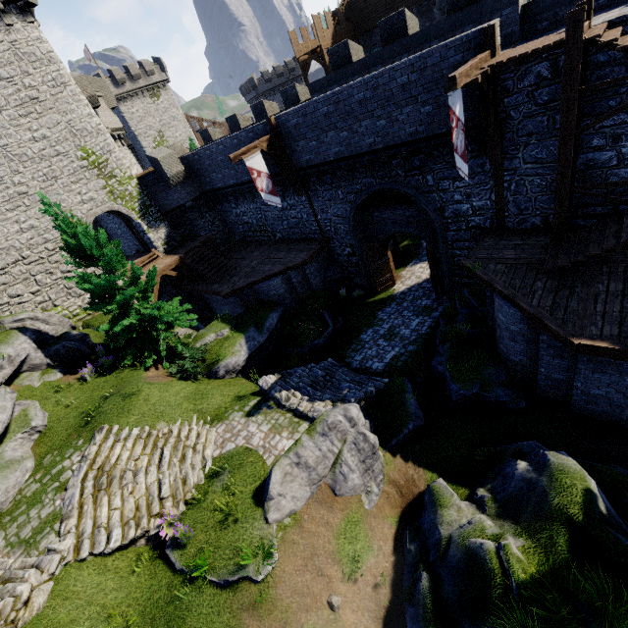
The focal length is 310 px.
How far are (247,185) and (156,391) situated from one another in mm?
13719

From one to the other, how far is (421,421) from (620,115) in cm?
1134

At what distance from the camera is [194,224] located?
23.6 m

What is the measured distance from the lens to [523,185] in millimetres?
11836

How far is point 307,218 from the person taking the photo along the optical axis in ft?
64.0

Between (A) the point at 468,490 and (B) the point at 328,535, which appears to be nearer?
(B) the point at 328,535

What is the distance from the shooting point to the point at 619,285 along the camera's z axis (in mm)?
8992

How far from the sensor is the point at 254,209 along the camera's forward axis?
21938 mm

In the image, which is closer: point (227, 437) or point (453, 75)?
point (453, 75)

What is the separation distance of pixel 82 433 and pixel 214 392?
4.66 metres

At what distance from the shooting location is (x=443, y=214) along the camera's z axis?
47.2ft

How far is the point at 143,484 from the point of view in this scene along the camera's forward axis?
9.66 m

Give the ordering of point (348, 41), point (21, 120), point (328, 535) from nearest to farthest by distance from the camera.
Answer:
1. point (328, 535)
2. point (348, 41)
3. point (21, 120)

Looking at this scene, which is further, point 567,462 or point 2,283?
point 2,283

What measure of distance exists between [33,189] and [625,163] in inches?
1036

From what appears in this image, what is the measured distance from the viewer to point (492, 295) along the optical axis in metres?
12.0

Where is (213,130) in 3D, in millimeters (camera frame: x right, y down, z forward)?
(-8138, -14886, 25406)

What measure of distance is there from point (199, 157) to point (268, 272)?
959cm

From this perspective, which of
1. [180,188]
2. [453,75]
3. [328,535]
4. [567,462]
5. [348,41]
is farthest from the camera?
[180,188]

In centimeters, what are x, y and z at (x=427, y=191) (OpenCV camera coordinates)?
(510, -550, 1412)

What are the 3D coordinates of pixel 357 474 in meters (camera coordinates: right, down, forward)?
(1.32, 4.85, 9.49)

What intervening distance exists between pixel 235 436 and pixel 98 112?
25352mm

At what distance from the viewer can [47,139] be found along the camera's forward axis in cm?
1739
